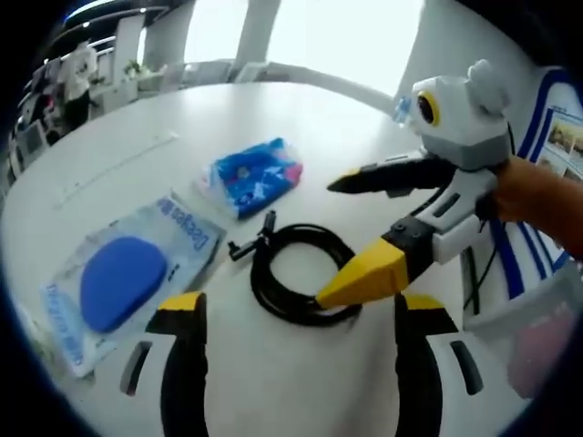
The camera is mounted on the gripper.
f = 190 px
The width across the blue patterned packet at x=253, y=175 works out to 7.4 cm.
